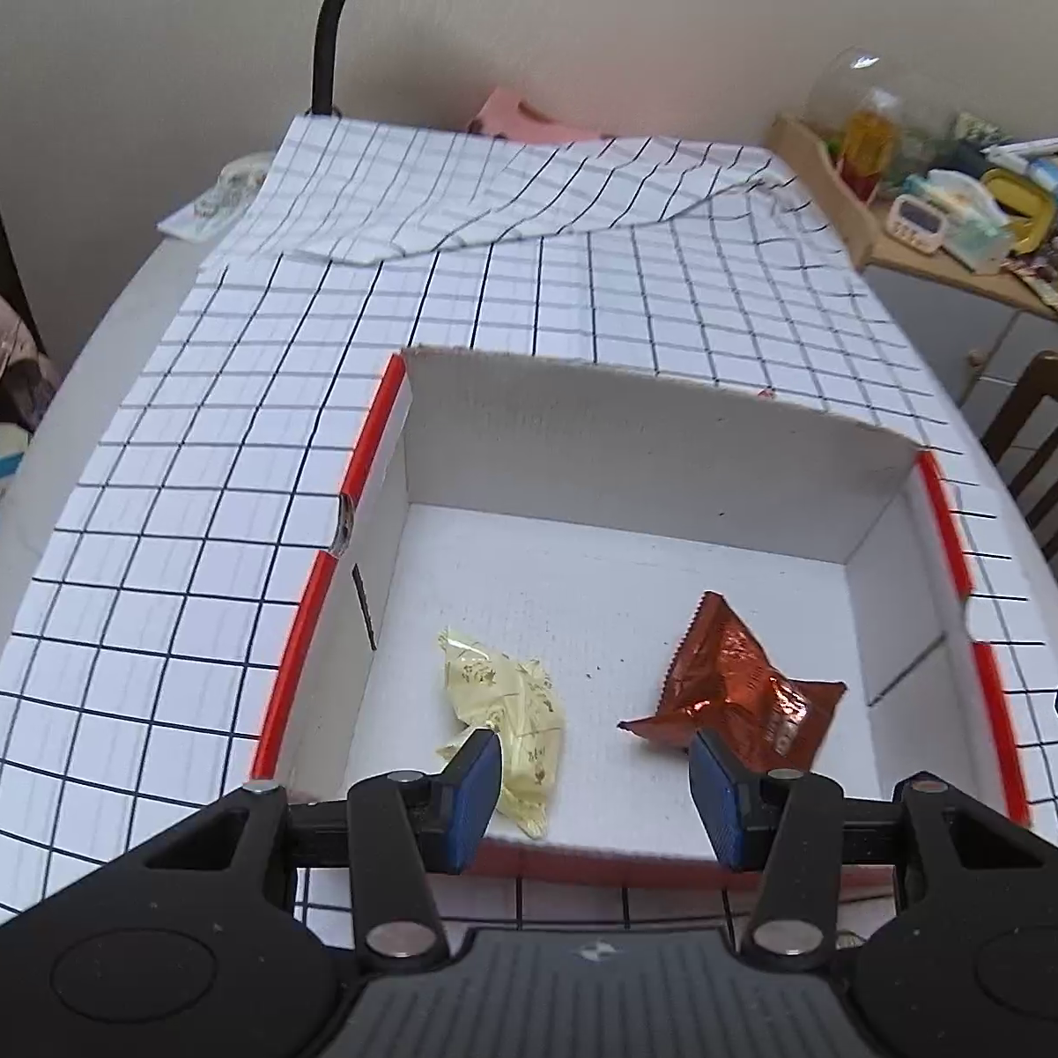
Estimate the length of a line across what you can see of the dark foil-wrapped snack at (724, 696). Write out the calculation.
Physical size ≈ 7.9 cm
Edge pixels: (672, 662), (815, 756)
Size in the image = √((815 - 672)² + (756 - 662)²) = 171 px
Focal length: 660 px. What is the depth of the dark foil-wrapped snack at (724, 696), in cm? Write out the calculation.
Distance from the camera = focal length × physical size / size in the image = 660 × 7.9 / 171 = 30.5 cm
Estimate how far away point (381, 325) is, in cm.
46.3
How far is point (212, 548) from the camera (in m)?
0.33
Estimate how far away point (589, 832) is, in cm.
28.4
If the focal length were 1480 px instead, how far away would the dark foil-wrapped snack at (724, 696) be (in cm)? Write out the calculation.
Distance from the camera = focal length × physical size / size in the image = 1480 × 7.9 / 171 = 68.4 cm
